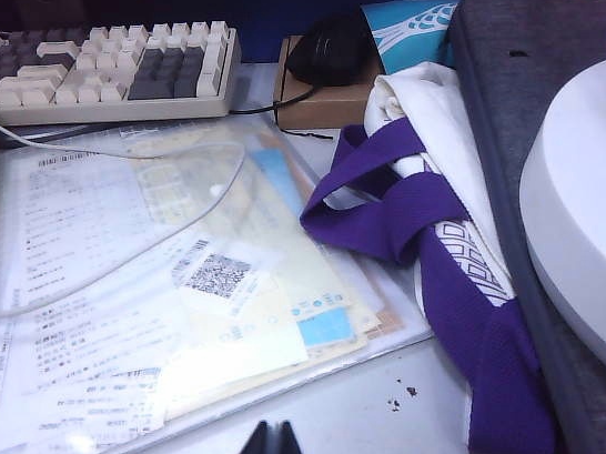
Measure how far the surface at column 0, row 344 and the surface at column 235, row 218 are from each other.
146 mm

depth from camera for the surface at column 468, row 51
340 mm

how far is it the surface at column 259, row 165 to the surface at column 134, row 214
98 mm

How far is the surface at column 259, row 165 from where the picture was taken?
386 mm

Distance from the surface at column 405, row 42 to the surface at column 468, row 51?
120 mm

Verify: the surface at column 0, row 344 has smaller depth from the camera than the surface at column 134, row 214. Reply YES or NO.
YES

Which of the surface at column 235, row 218 and the surface at column 405, row 42 is the camera farther from?
the surface at column 405, row 42

Please report the distance between the lens and the surface at column 423, row 324.
263 mm

